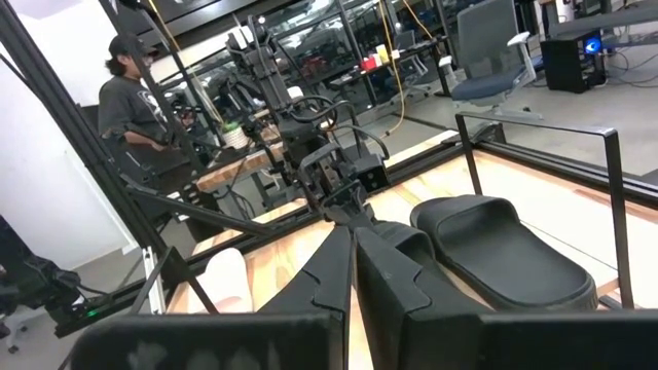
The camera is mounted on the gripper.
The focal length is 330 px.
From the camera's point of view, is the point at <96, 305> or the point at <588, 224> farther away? Out of the point at <588, 224> and the point at <96, 305>, the one further from the camera is the point at <96, 305>.
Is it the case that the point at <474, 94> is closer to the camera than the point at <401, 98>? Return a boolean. True
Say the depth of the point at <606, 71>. The point at <606, 71> has a depth from the camera of 3012 millimetres.
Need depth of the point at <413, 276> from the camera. The camera sees the point at <413, 276> at a depth of 71 millimetres.
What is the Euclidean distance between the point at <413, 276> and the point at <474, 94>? In the real scene, the point at <413, 276> and the point at <474, 94> are separated by 3075 millimetres, point to point.
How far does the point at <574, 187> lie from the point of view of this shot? The depth of the point at <574, 187> is 491 millimetres.
